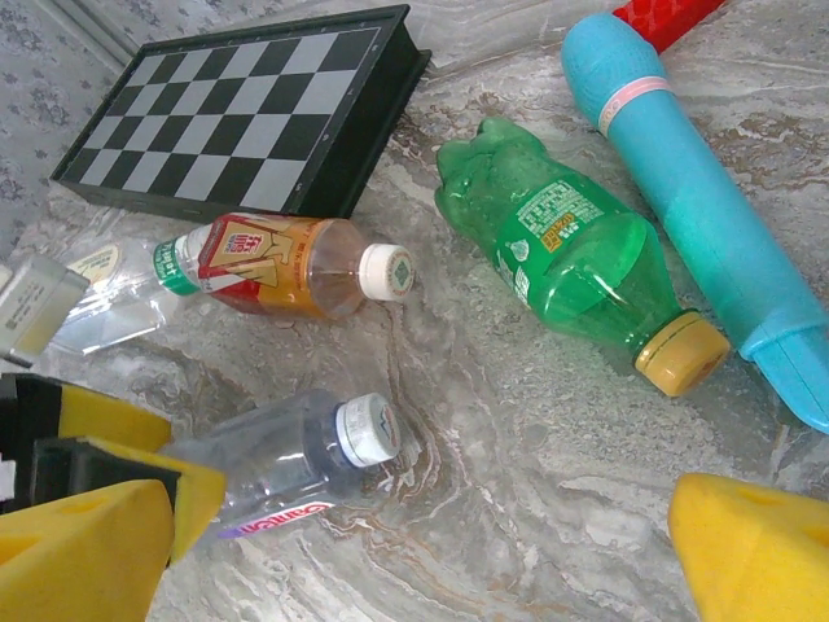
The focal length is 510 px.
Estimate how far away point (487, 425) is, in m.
0.246
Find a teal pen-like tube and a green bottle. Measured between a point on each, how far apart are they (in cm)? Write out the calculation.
Teal pen-like tube: pixel (760, 298), depth ≈ 19.0 cm
Green bottle: pixel (583, 259), depth ≈ 19.8 cm
Gap in the image plane ≈ 6.7 cm
Depth gap = 19.8 - 19.0 = 0.8 cm
Straight-line distance = √(gap in the image plane² + depth gap²) = √(6.7² + 0.8²) = 6.7 cm
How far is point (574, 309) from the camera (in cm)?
20.6
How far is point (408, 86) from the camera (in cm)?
37.3
